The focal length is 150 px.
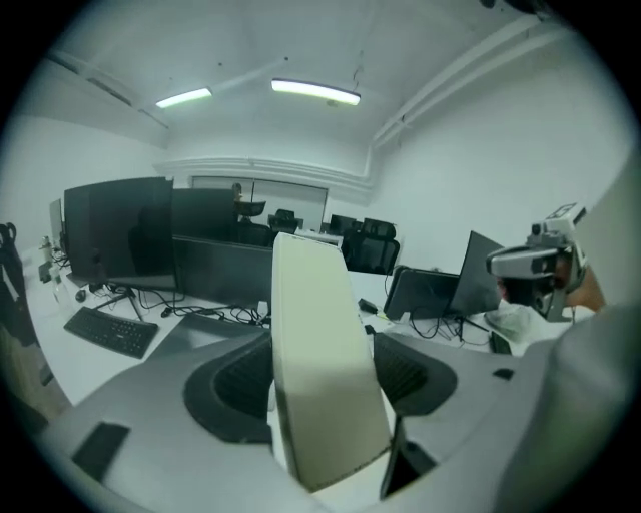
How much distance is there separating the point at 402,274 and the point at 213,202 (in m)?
0.894

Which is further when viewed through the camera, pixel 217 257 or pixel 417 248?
pixel 417 248

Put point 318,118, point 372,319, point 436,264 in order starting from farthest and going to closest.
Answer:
1. point 318,118
2. point 436,264
3. point 372,319

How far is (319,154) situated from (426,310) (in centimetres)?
352.9

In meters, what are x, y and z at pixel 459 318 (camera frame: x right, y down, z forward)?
(0.807, 0.365, 0.678)

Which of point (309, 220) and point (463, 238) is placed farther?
point (309, 220)

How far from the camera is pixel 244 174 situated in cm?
309.6

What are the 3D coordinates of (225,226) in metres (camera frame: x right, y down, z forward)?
(-0.456, -0.140, 0.630)

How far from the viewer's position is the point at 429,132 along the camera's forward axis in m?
1.510

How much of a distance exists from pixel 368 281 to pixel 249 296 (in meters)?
0.836

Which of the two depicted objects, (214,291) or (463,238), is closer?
(214,291)

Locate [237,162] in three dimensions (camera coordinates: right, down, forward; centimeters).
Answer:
(-178.5, -197.0, 261.9)

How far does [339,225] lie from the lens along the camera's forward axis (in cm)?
331.7

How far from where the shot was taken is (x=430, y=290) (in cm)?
60.4

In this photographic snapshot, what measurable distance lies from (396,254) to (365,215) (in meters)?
2.373

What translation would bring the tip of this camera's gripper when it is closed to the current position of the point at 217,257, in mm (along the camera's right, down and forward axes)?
(-386, -52, 368)

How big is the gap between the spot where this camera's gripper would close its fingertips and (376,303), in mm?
767

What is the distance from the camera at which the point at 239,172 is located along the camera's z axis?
120.25 inches

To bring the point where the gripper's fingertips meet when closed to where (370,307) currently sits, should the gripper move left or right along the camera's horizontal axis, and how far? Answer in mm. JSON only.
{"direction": "right", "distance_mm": 218}

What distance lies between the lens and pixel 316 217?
12.011ft

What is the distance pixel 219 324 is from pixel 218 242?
0.933 feet

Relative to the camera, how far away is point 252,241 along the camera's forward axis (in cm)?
124.0

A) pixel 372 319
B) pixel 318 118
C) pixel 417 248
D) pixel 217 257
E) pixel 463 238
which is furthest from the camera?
pixel 318 118

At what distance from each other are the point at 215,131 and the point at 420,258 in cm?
491.4

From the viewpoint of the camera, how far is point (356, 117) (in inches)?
93.26

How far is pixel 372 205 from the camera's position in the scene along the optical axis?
3.230 meters

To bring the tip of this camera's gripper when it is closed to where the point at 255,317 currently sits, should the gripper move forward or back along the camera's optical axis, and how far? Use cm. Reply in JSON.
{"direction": "forward", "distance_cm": 39.2}
